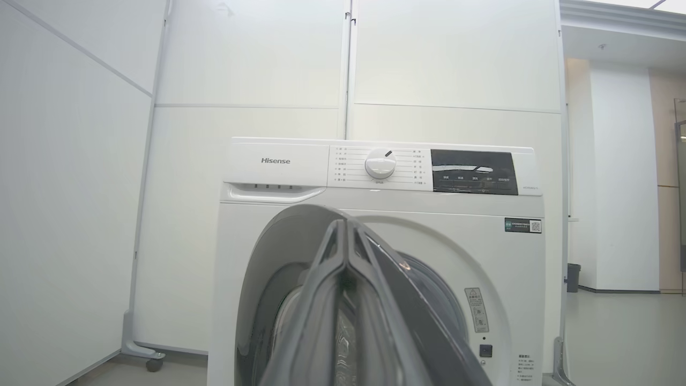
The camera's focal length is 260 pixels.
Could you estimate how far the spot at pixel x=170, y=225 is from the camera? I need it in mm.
1037 mm

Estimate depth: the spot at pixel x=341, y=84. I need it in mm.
1047 mm

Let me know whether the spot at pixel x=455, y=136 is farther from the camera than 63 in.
No

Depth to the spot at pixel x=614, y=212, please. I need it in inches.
102.4 in

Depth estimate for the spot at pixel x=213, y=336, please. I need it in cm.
43.8 cm

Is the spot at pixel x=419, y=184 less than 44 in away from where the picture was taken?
Yes

